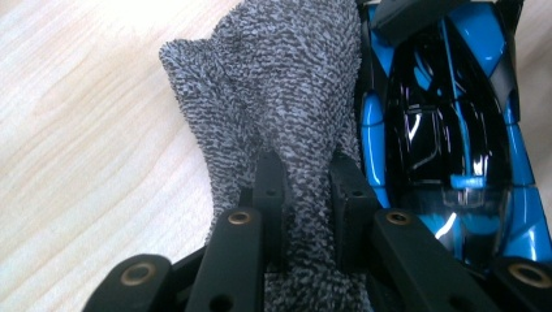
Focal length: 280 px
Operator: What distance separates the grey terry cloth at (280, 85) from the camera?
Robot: I'd estimate 82 mm.
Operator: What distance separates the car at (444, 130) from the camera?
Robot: I'd estimate 103 mm.
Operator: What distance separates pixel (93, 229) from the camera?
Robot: I'd estimate 124 mm.
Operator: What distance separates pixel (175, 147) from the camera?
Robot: I'd estimate 133 mm.
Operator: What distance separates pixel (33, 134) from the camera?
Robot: I'd estimate 134 mm.
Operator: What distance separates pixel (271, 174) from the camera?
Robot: I'd estimate 76 mm.
